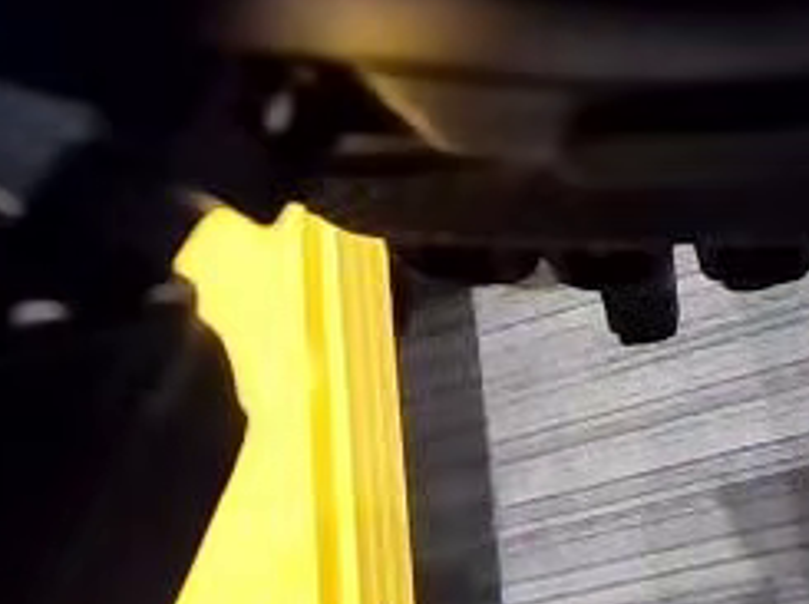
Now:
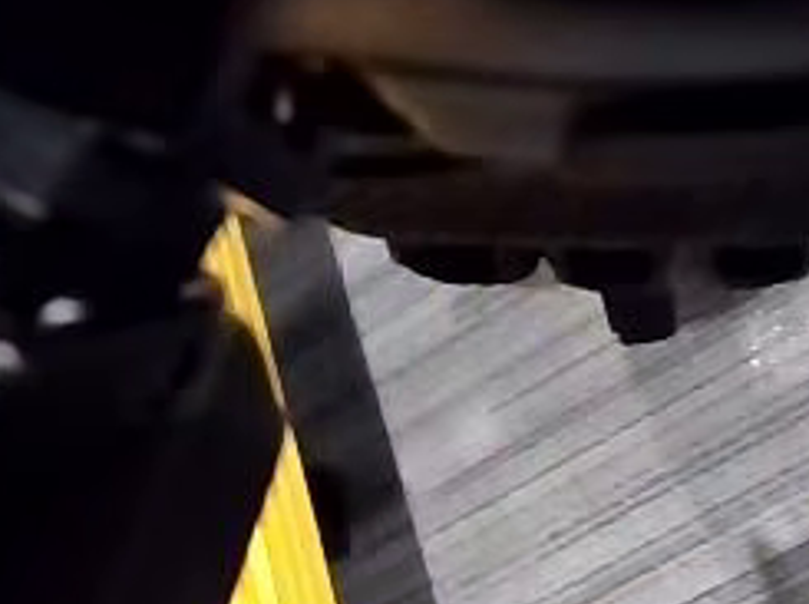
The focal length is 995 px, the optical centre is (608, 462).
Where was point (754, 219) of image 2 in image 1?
on the gripper
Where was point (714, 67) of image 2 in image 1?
on the gripper
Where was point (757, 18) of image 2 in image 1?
on the gripper
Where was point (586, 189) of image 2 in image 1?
on the gripper
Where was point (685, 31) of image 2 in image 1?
on the gripper
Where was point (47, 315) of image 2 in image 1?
on the gripper
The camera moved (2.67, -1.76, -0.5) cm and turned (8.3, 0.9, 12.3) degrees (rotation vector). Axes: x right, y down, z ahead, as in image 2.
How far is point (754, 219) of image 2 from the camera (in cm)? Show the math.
Match in image 1: it moves with the camera, so can't triangulate
Depth ≈ 7.8 cm
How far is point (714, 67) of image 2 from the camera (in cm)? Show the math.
Match in image 1: it moves with the camera, so can't triangulate
Depth ≈ 5.7 cm
